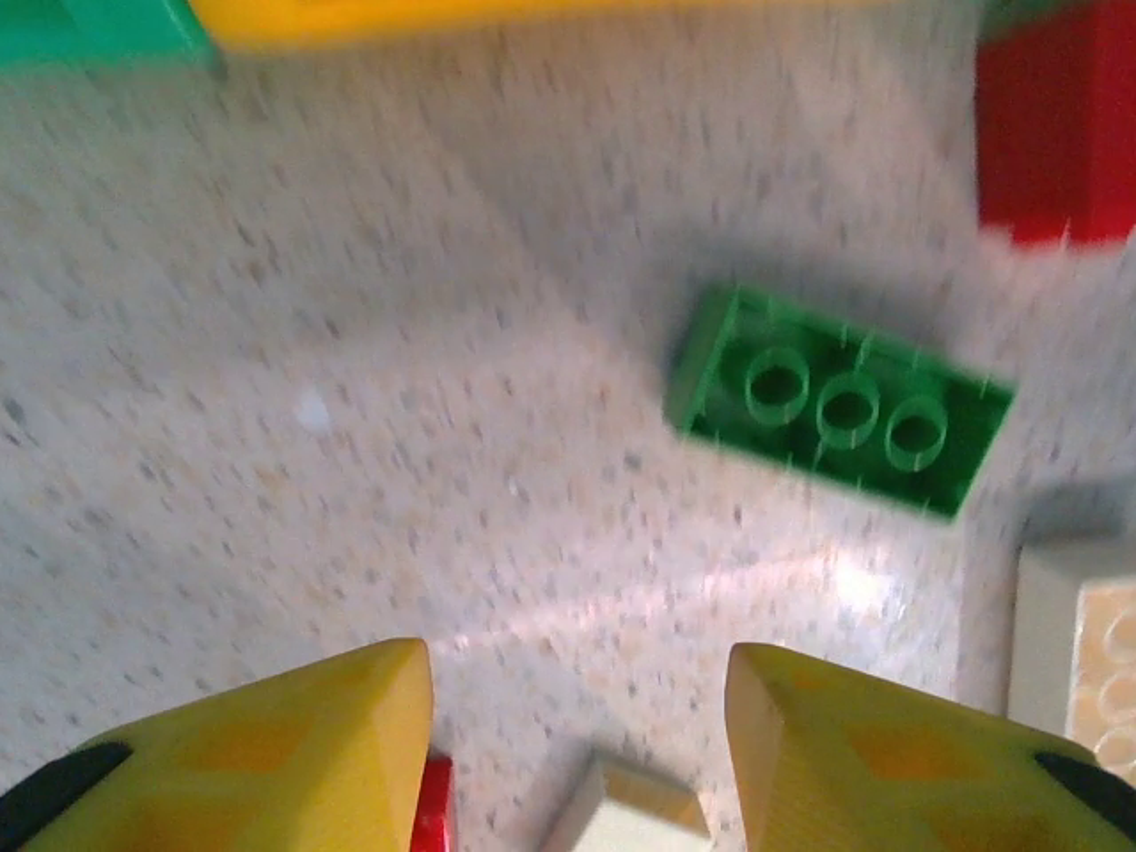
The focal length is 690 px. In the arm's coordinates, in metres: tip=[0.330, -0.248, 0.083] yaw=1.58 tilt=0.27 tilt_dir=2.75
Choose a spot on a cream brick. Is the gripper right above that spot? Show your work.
Cream brick: pixel (622, 820)
Spot straight below the gripper: (547, 503)
Error right in the picture ≈ 0.017 m
Error up in the picture ≈ -0.079 m
Picture right, in the arm's axes = (cos(yaw), sin(yaw)) = (cos(1.58), sin(1.58)) = (-0.009, 1.000)
Picture up, in the arm's axes = (-sin(yaw), cos(yaw)) = (-1.000, -0.009)
Move = error right · picture right + error up · picture up = 0.017 · (-0.009, 1.000) + (-0.079) · (-1.000, -0.009) = (0.079, 0.018) m
Target = tip + move = (0.330, -0.248) + (0.079, 0.018) = (0.409, -0.230) m
Length of the move = √(0.079² + 0.018²) = 0.081 m
Lined up (within 0.02 m)? 0.081 ≥ 0.02, so no
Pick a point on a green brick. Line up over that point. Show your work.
Green brick: pixel (840, 400)
Spot straight below the gripper: (547, 503)
Error right in the picture ≈ 0.060 m
Error up in the picture ≈ 0.027 m
Picture right, in the arm's axes = (cos(yaw), sin(yaw)) = (cos(1.58), sin(1.58)) = (-0.009, 1.000)
Picture up, in the arm's axes = (-sin(yaw), cos(yaw)) = (-1.000, -0.009)
Move = error right · picture right + error up · picture up = 0.060 · (-0.009, 1.000) + 0.027 · (-1.000, -0.009) = (-0.028, 0.060) m
Target = tip + move = (0.330, -0.248) + (-0.028, 0.060) = (0.302, -0.188) m
Length of the move = √((-0.028)² + 0.060²) = 0.066 m
Lined up to begin with (within 0.02 m)? 0.066 ≥ 0.02, so no
